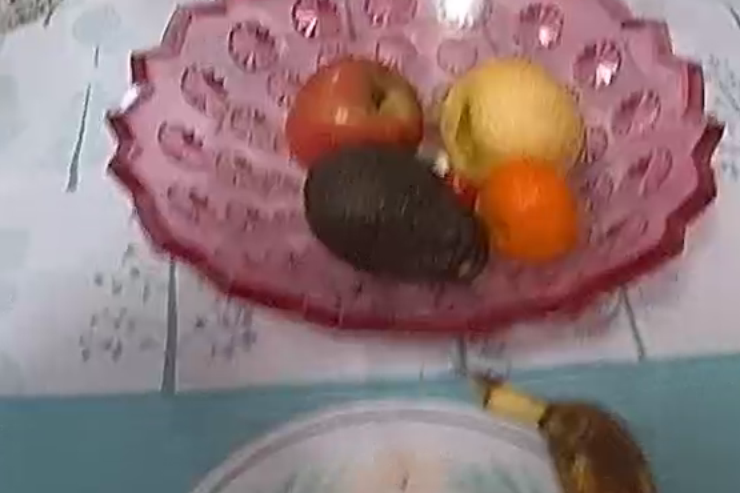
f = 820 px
* **farther of the dark avocado and the brown banana:** The dark avocado.
* **depth at the red apple at column 352, row 103:** 14.5 inches.
